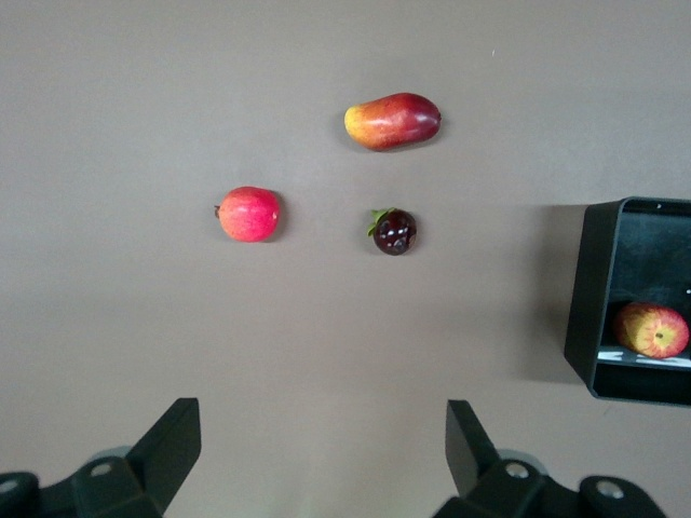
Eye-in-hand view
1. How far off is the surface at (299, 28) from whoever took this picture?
22.2in
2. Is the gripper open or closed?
The gripper is open, with its two fingers spread apart.
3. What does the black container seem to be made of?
Dark plastic
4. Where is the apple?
The apple is in the black box on the right.
